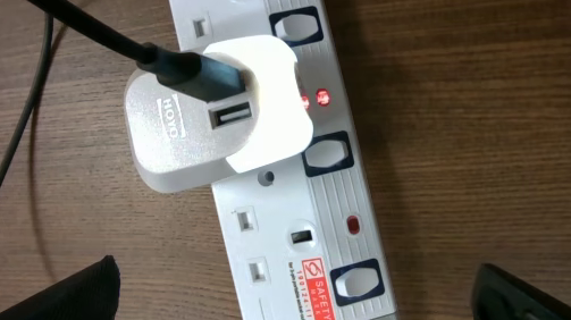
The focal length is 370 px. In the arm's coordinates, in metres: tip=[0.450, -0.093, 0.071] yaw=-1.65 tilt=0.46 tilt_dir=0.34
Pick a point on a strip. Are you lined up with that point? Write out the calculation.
Strip: pixel (276, 226)
Where the gripper would land: (324, 230)
Error right in the image ≈ -0.020 m
Error up in the image ≈ 0.001 m
Image right, in the arm's axes = (cos(yaw), sin(yaw)) = (cos(-1.65), sin(-1.65)) = (-0.079, -0.997)
Image up, in the arm's axes = (-sin(yaw), cos(yaw)) = (0.997, -0.079)
Move = error right × image right + error up × image up = -0.020 × (-0.079, -0.997) + 0.001 × (0.997, -0.079) = (0.003, 0.020) m
Target = tip + move = (0.450, -0.093) + (0.003, 0.020) = (0.453, -0.073) m
Length of the move = √(0.003² + 0.020²) = 0.02022 m
Lined up (within 0.02 m)? 0.02022 ≥ 0.02, so no
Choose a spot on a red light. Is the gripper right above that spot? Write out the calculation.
Red light: pixel (324, 97)
Where the gripper would land: (324, 230)
Error right in the image ≈ 0.000 m
Error up in the image ≈ 0.055 m
Image right, in the arm's axes = (cos(yaw), sin(yaw)) = (cos(-1.65), sin(-1.65)) = (-0.079, -0.997)
Image up, in the arm's axes = (-sin(yaw), cos(yaw)) = (0.997, -0.079)
Move = error right × image right + error up × image up = 0.000 × (-0.079, -0.997) + 0.055 × (0.997, -0.079) = (0.055, -0.004) m
Target = tip + move = (0.450, -0.093) + (0.055, -0.004) = (0.505, -0.097) m
Length of the move = √(0.055² + (-0.004)²) = 0.055 m
Lined up (within 0.02 m)? 0.055 ≥ 0.02, so no
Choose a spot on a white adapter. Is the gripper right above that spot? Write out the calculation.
White adapter: pixel (215, 114)
Where the gripper would land: (324, 230)
Error right in the image ≈ -0.033 m
Error up in the image ≈ 0.046 m
Image right, in the arm's axes = (cos(yaw), sin(yaw)) = (cos(-1.65), sin(-1.65)) = (-0.079, -0.997)
Image up, in the arm's axes = (-sin(yaw), cos(yaw)) = (0.997, -0.079)
Move = error right × image right + error up × image up = -0.033 × (-0.079, -0.997) + 0.046 × (0.997, -0.079) = (0.048, 0.029) m
Target = tip + move = (0.450, -0.093) + (0.048, 0.029) = (0.498, -0.064) m
Length of the move = √(0.048² + 0.029²) = 0.056 m
Lined up (within 0.02 m)? 0.056 ≥ 0.02, so no
